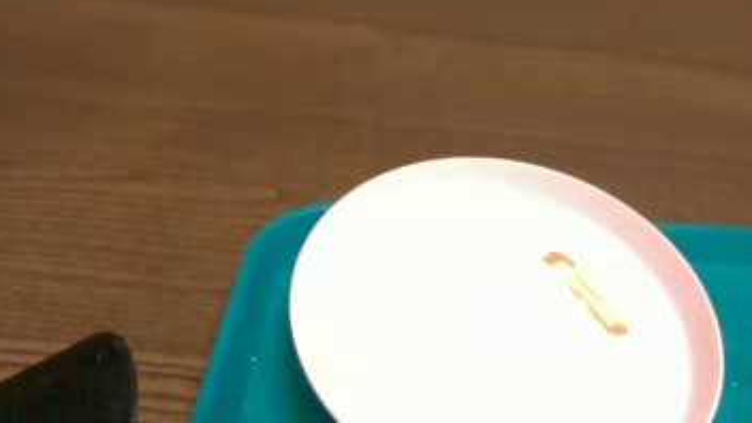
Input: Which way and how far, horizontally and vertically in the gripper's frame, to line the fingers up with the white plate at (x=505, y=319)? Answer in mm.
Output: Move 15 millimeters right and 149 millimeters down.
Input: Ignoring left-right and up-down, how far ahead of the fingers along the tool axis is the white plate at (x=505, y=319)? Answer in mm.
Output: About 178 millimeters, forward only.
